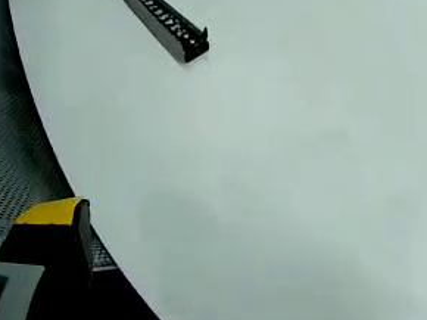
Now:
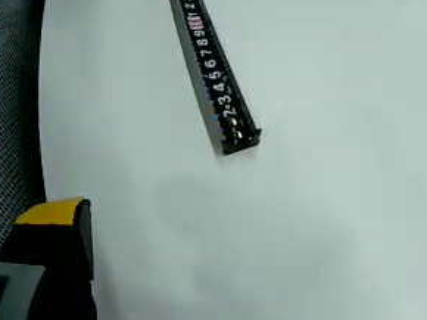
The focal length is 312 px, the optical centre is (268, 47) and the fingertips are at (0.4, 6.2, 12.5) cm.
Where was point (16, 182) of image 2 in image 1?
[16, 149]
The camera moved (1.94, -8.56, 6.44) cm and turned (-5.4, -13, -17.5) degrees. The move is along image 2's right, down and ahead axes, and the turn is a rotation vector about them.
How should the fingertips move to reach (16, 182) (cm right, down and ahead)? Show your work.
In image 1: (16, 149)
Lens distortion: too large to triangulate
Estimated depth ≈ 14.7 cm
Right of the camera ≈ -17.2 cm
Down from the camera ≈ 9.2 cm
From the fingertips = (right, down, depth) - fingertips = (-17.2, 9.2, 14.7) - (0.4, 6.2, 12.5) = (-17.6, 3.0, 2.2) cm
Between the fingers? no
